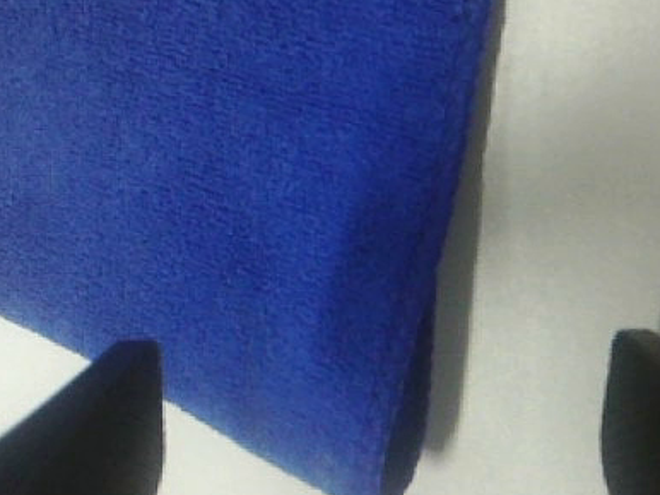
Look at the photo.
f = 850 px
would 10 centimeters of forward travel leave the gripper short of the towel near (158,41)
Answer yes or no. No.
For a straight-on approach to the towel near (158,41), what lateral and vertical repositioning does the gripper need first? Left 4.0 centimeters, up 3.8 centimeters.
